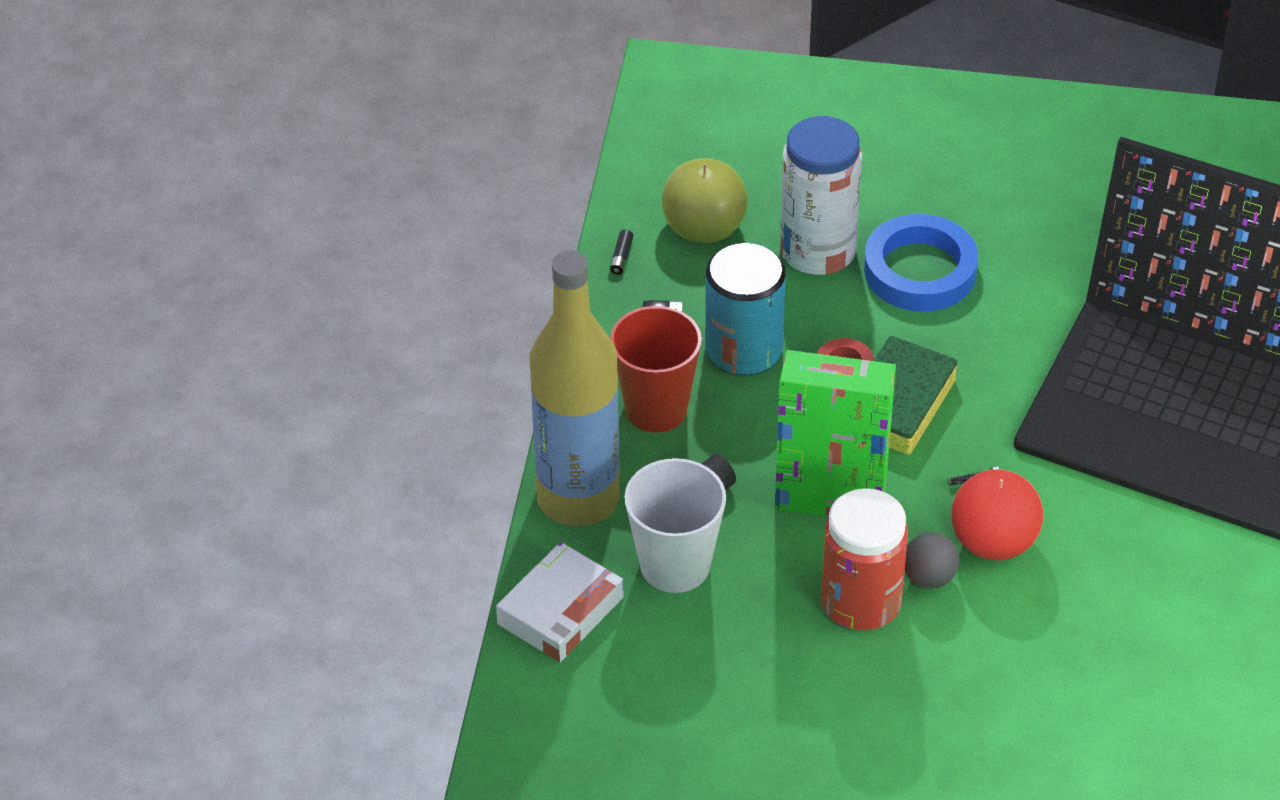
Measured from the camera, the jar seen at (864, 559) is 8 feet away.
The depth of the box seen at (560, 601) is 9 feet.
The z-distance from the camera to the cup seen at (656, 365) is 9 feet.
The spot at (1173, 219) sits 9 feet from the camera.
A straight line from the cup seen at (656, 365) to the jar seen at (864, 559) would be 1 foot long.
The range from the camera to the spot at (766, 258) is 9 feet.
